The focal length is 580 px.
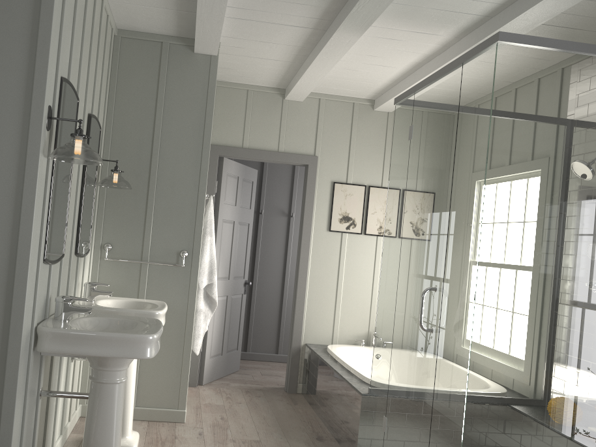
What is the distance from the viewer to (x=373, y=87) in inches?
200

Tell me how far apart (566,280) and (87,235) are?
8.78 feet

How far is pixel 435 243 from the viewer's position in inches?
118

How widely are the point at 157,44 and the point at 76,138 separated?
1.96m

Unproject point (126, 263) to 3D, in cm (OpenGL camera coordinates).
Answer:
(-123, -29, -405)

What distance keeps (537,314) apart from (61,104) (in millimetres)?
2316

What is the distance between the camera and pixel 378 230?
5484 mm

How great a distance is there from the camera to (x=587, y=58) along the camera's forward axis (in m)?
2.68

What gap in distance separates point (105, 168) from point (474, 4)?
102 inches

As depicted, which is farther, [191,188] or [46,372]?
[191,188]

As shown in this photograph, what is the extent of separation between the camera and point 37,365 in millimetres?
2598

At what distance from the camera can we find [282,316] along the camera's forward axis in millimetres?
6610

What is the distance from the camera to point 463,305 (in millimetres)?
2643

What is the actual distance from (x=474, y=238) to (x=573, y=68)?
863mm

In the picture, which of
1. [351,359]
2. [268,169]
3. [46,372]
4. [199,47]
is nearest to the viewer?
[46,372]

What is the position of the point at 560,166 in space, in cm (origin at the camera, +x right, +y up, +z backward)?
(114, 25, -265)

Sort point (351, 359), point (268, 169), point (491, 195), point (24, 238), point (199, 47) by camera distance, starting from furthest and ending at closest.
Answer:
point (268, 169)
point (351, 359)
point (199, 47)
point (491, 195)
point (24, 238)

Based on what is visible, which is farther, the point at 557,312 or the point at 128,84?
the point at 128,84

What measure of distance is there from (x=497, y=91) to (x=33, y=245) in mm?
2086

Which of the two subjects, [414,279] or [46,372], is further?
[414,279]

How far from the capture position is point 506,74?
260cm

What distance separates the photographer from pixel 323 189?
17.7ft

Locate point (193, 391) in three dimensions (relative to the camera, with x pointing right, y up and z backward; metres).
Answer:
(-0.91, -1.47, -4.97)
